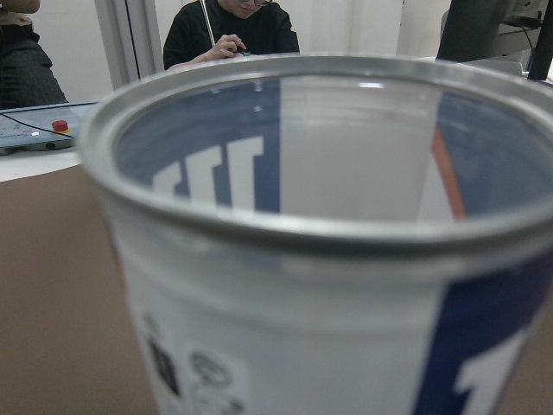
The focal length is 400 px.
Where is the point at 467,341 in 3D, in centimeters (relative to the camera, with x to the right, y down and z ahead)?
(5.1, 3.5, 10.7)

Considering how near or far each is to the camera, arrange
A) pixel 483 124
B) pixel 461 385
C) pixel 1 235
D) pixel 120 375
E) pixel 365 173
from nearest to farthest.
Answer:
1. pixel 461 385
2. pixel 483 124
3. pixel 365 173
4. pixel 120 375
5. pixel 1 235

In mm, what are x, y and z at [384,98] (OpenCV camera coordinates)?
(41, -43, 155)

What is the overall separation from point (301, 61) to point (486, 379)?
0.128 meters

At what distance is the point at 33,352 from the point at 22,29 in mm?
1417

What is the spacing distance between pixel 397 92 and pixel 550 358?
0.770 ft

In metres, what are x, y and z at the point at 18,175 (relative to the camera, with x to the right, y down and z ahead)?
(-0.469, -0.060, 0.727)

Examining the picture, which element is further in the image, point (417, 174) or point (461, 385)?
point (417, 174)

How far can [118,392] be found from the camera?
0.253 meters

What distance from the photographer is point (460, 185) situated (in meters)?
0.153

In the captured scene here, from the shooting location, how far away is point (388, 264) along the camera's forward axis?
7.9cm

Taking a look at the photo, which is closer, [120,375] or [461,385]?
[461,385]

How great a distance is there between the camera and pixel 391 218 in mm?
171

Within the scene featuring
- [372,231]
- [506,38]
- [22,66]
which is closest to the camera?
[372,231]

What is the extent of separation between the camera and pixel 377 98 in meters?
0.155

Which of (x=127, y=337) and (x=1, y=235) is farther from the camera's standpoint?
(x=1, y=235)

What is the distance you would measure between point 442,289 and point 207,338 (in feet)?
0.178

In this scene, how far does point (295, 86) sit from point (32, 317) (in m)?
0.280

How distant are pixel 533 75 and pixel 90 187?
0.987 metres

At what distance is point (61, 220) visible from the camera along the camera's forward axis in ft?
1.386

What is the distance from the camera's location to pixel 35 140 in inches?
31.57

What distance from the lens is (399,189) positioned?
0.165 m

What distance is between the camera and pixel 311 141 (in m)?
0.161
